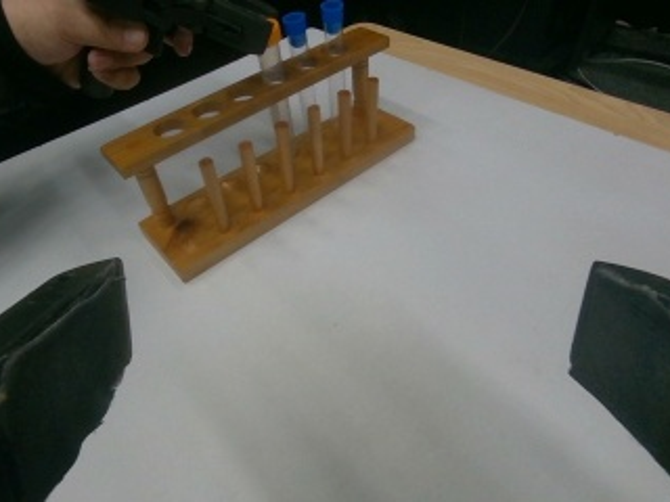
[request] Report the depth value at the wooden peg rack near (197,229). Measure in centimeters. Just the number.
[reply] 33.5
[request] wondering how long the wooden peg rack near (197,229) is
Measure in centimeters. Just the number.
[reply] 20.0
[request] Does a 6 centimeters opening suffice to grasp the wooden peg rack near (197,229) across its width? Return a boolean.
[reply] false
